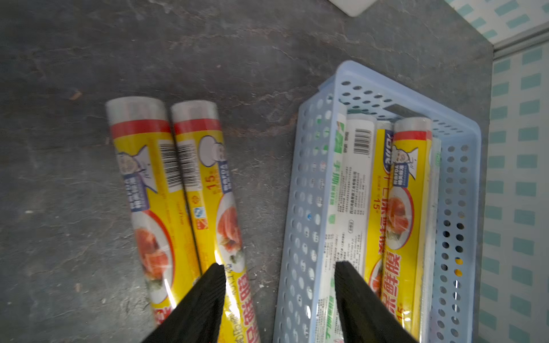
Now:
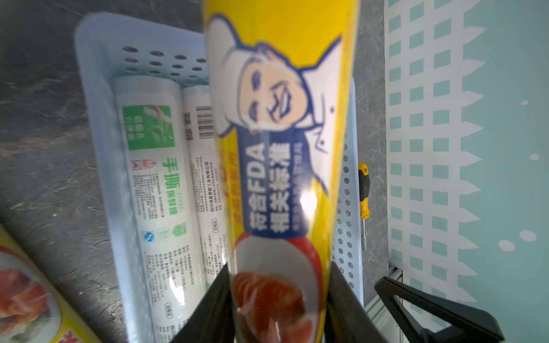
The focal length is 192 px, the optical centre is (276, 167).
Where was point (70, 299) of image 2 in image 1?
hidden
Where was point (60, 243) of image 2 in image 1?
[245, 204]
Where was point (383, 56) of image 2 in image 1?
[489, 118]
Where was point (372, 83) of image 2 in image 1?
hidden
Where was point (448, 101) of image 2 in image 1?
out of view
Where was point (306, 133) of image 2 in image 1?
moved
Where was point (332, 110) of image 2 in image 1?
moved
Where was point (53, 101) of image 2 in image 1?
[267, 108]
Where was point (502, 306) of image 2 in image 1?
out of view
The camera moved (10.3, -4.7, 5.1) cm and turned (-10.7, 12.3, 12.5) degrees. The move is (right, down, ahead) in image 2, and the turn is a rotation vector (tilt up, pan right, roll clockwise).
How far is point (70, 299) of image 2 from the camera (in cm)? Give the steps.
Same point in image 1: hidden, so can't triangulate
Depth by eye ≈ 16.2 cm
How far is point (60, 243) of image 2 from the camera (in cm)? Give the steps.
Same point in image 1: (245, 204)
Lens distortion: small
Corrected for the turn = (245, 204) rotated by (10.7, -12.3, -12.5) degrees = (207, 179)
Shift in x = 207 - 60 = 147 px
Pixels from centre = 207 - 276 = -69 px
Depth = (focal length × move right - pixels from centre × move ahead) / shift = (192 × 10.3 - (-69) × 5.1) / 147 = (1977.6 - (-351.9)) / 147 = 2329.5 / 147 = 15.8 cm
